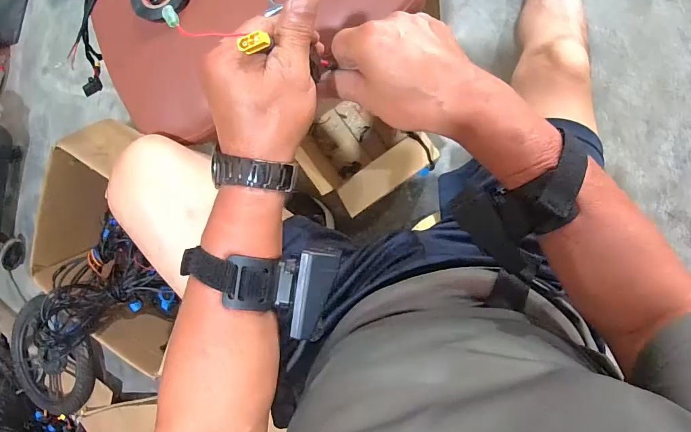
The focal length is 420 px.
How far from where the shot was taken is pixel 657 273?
8.42 inches

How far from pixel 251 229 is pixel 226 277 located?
3.6cm

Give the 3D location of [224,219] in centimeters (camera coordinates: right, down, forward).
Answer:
(-8.2, 0.1, 27.2)

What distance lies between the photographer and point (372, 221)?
2.875 feet

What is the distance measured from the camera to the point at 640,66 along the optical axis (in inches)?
27.10

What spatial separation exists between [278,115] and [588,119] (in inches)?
16.48

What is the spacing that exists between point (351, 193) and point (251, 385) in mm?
506

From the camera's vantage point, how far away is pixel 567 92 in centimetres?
45.9

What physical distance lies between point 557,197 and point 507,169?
0.121 feet

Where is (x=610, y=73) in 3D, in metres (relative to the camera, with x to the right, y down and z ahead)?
(0.554, -0.320, 0.719)

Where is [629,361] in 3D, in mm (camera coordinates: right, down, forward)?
(203, 101, 234)

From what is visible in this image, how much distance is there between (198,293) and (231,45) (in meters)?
0.165

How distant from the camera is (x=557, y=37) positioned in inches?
19.94

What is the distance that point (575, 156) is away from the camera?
23.8 centimetres

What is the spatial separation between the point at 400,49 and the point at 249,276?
17.8 centimetres

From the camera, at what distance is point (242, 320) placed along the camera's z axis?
10.74 inches

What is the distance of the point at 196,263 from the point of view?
28.0 cm

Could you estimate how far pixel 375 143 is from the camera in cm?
84.9
